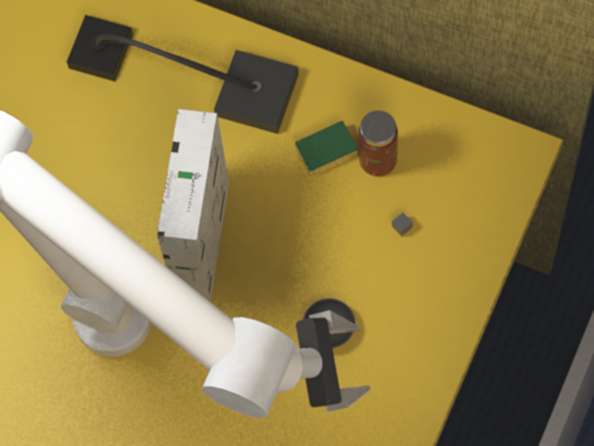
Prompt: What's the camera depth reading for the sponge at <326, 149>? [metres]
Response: 3.33 m.

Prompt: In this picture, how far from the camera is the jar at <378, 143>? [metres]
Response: 3.22 m.

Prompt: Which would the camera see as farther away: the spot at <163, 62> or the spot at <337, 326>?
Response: The spot at <163, 62>.

